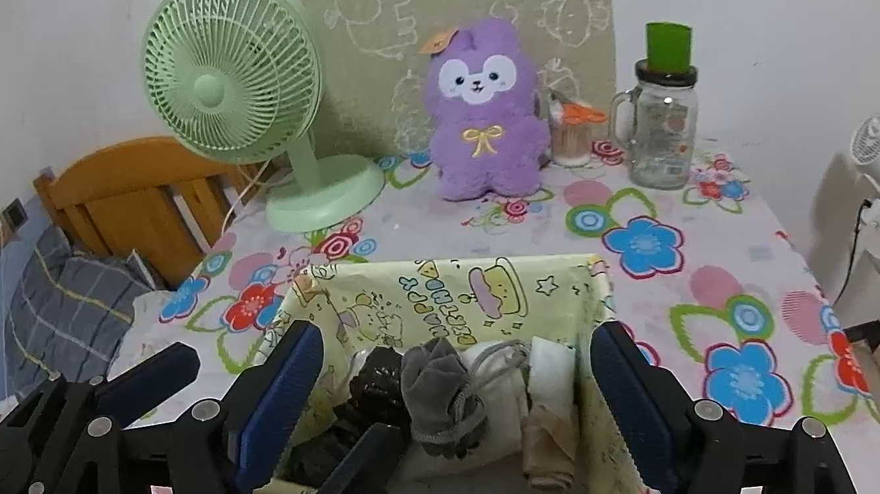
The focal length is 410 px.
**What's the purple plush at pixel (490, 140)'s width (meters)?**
0.120

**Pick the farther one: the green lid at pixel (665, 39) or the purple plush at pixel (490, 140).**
purple plush

